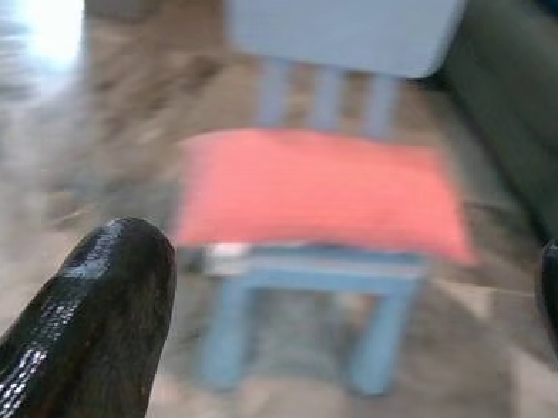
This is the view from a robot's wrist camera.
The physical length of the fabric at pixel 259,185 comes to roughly 41.1 cm.
